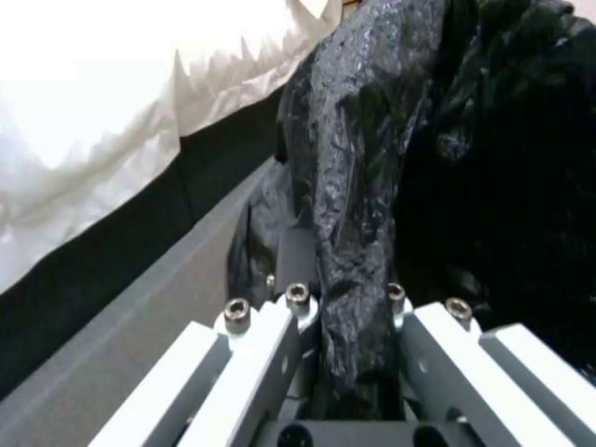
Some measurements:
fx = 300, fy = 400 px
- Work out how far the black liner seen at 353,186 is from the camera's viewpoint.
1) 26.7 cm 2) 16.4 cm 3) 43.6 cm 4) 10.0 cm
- 4
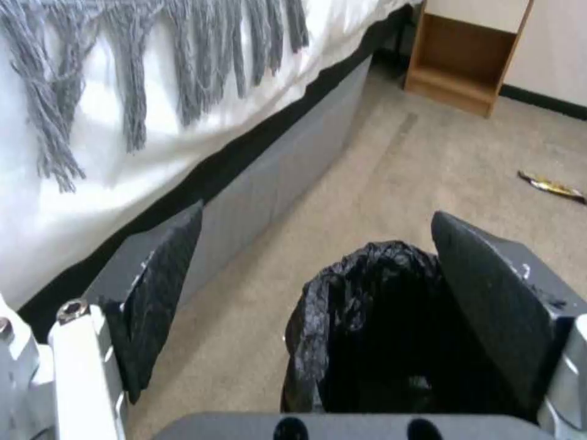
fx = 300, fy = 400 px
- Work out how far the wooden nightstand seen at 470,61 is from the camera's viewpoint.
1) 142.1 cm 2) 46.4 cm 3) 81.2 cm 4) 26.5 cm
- 1
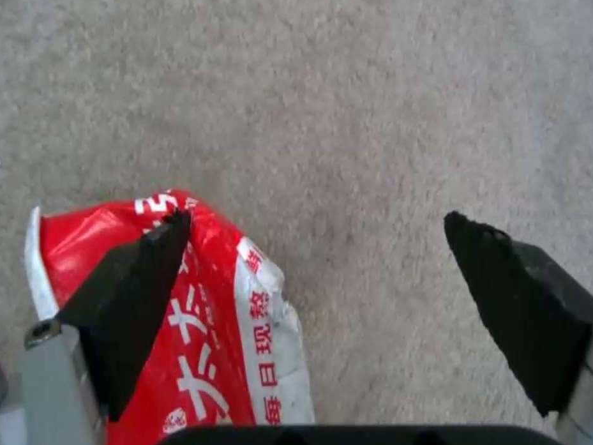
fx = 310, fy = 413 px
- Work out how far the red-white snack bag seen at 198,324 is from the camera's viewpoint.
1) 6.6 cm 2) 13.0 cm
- 2
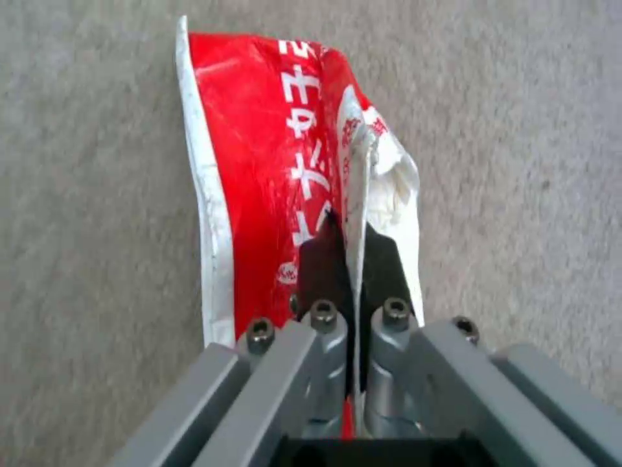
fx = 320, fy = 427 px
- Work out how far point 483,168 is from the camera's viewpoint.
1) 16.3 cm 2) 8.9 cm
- 1
